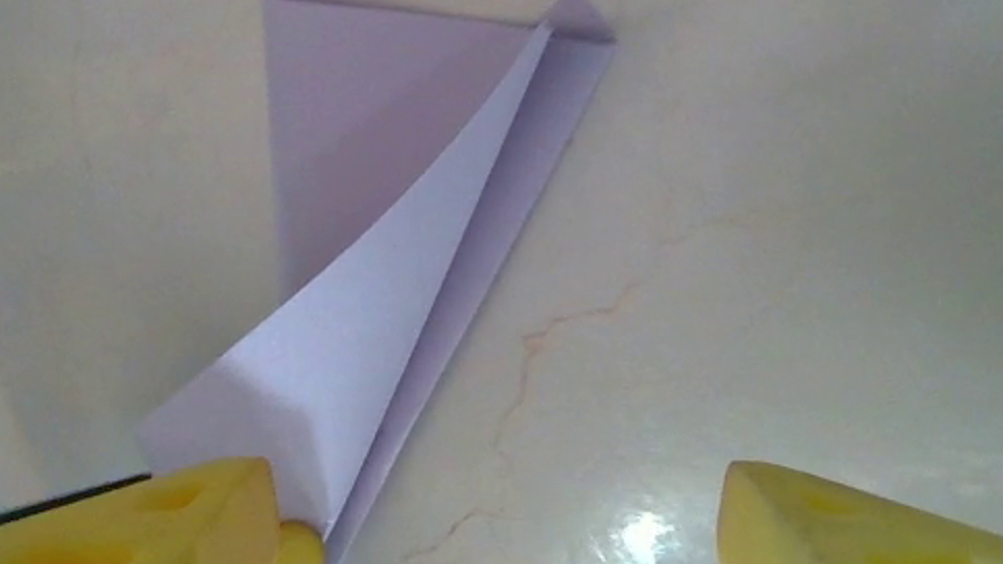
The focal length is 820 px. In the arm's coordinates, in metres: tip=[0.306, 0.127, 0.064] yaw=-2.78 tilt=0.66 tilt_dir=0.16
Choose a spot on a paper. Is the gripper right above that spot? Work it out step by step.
Paper: at (398, 218)
Where the gripper would land: (691, 328)
Offset right in the image ≈ -0.055 m
Offset up in the image ≈ 0.009 m
Image right, in the arm's axes = (cos(yaw), sin(yaw)) = (cos(-2.78), sin(-2.78)) = (-0.935, -0.354)
Image up, in the arm's axes = (-sin(yaw), cos(yaw)) = (0.354, -0.935)
Move = offset right · image right + offset up · image up = -0.055 · (-0.935, -0.354) + 0.009 · (0.354, -0.935) = (0.055, 0.011) m
Goal = tip + move = (0.306, 0.127) + (0.055, 0.011) = (0.361, 0.138) m
Distance to move = √(0.055² + 0.011²) = 0.056 m
Lined up (within 0.02 m)? 0.056 ≥ 0.02, so no
